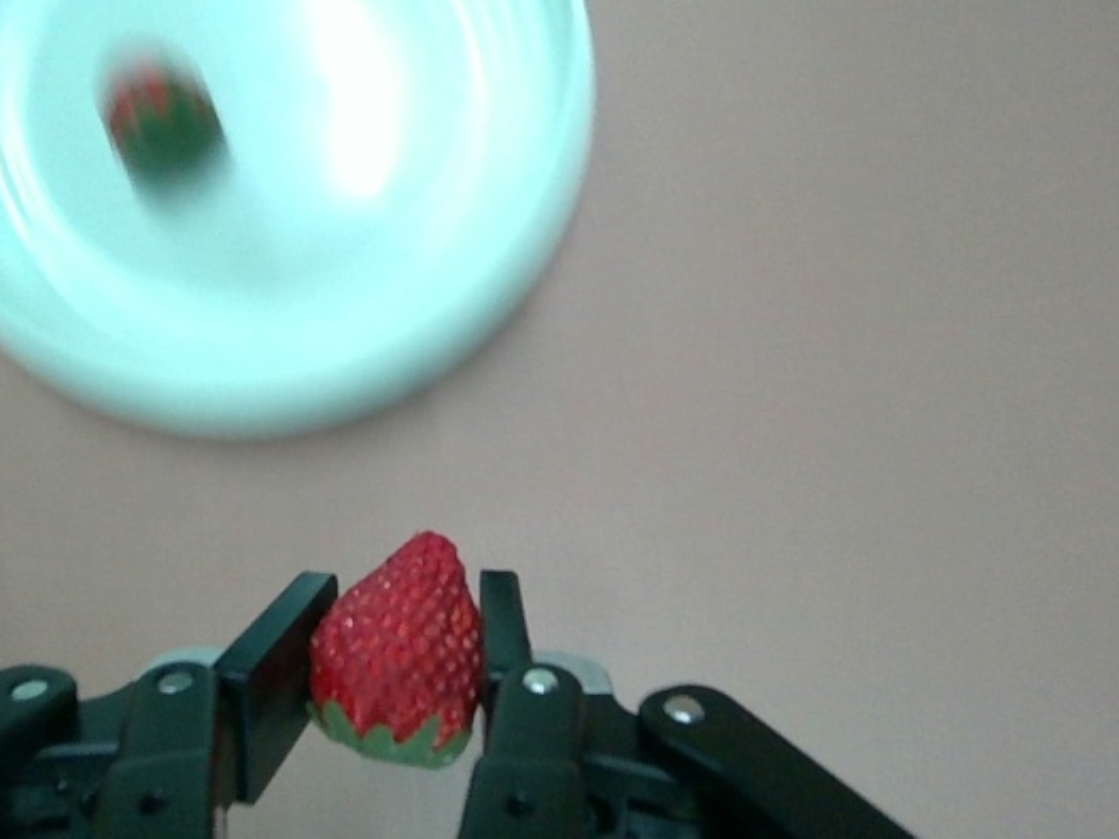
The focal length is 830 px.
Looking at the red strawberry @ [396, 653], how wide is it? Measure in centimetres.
2.7 cm.
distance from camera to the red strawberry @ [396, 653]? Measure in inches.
4.9 in.
